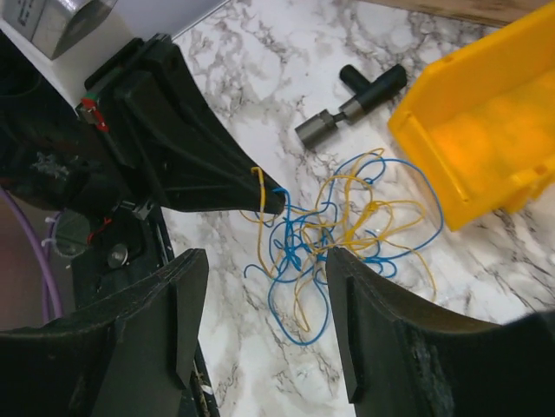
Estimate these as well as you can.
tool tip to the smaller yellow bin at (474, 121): 279 millimetres
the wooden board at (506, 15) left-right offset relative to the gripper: 236 millimetres right
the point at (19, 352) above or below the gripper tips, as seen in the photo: below
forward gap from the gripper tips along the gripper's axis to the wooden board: 286 millimetres
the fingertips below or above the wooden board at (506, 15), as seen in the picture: below
